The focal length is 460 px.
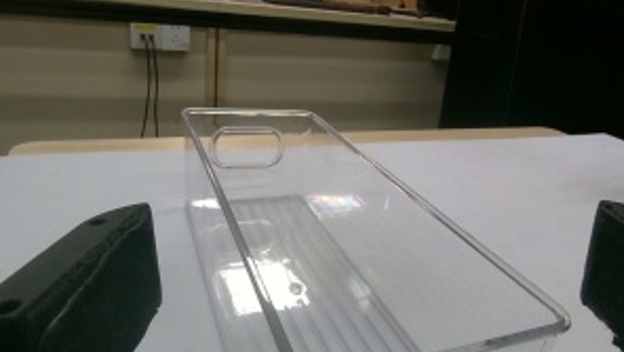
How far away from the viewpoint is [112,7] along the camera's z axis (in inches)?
39.74

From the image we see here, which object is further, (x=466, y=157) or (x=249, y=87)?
(x=249, y=87)

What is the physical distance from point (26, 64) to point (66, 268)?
146.5 cm

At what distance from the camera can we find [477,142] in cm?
59.1

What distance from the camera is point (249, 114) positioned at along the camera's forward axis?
0.339 m

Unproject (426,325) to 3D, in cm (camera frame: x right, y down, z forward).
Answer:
(5.8, 7.6, 22.7)

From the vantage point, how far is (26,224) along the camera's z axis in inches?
12.19

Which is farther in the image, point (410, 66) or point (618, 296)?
point (410, 66)

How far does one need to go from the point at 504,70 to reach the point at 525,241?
1368mm

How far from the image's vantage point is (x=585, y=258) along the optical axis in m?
0.337

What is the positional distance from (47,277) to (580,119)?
1.734m

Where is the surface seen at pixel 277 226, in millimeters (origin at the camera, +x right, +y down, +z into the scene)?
(-25, 37, 332)

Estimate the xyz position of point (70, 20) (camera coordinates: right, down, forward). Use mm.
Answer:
(-668, -431, 1294)

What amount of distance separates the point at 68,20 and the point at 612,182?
1.357 m

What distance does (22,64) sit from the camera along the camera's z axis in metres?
1.282

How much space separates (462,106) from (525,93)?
24.3 centimetres

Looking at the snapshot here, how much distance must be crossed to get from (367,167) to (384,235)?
1.61 inches

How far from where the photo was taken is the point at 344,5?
1.855m

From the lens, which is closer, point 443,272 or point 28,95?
point 443,272

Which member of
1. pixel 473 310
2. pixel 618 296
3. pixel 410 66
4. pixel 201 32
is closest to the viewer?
pixel 618 296

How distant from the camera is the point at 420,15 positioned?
2.129 meters

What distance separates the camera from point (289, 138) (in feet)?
1.165

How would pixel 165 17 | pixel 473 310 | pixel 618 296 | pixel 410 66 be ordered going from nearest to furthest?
pixel 618 296 → pixel 473 310 → pixel 165 17 → pixel 410 66
